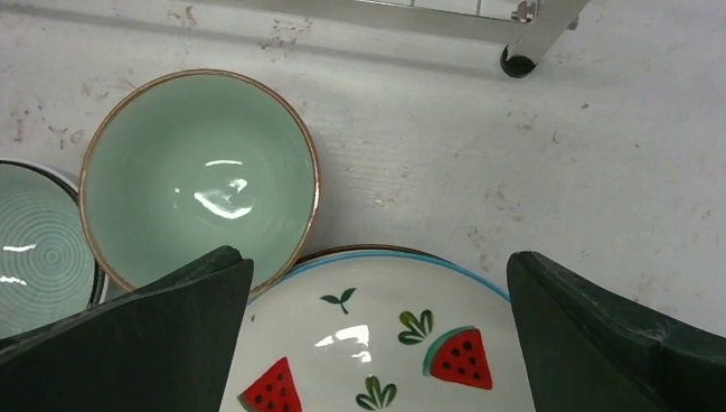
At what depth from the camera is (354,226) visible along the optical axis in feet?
1.029

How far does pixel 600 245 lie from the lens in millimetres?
306

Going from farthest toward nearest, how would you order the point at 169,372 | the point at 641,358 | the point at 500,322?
1. the point at 500,322
2. the point at 169,372
3. the point at 641,358

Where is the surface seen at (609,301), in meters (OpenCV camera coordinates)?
(0.050, 0.020, 0.097)

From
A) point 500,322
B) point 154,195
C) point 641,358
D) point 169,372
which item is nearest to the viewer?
point 641,358

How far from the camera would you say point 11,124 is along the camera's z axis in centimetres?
32.6

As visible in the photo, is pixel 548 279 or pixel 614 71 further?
pixel 614 71

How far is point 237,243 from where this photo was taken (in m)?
0.272

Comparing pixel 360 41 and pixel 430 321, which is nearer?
pixel 430 321

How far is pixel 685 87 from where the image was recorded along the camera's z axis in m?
0.308

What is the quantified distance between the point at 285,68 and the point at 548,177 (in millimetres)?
186

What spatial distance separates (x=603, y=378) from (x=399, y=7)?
0.204 meters

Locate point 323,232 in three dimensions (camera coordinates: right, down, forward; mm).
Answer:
(-25, 17, 314)

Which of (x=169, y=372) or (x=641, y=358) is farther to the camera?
(x=169, y=372)

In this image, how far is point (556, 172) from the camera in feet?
1.016

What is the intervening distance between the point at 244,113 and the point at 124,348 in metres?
0.187

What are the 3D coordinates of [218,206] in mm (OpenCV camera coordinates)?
(-80, 0, 274)

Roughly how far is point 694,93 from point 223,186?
1.005 ft

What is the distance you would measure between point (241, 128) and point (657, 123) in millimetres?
263

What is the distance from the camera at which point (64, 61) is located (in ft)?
1.071

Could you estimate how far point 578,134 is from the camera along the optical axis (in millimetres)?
310

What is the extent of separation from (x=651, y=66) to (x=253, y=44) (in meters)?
0.265

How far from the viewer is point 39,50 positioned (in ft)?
1.075
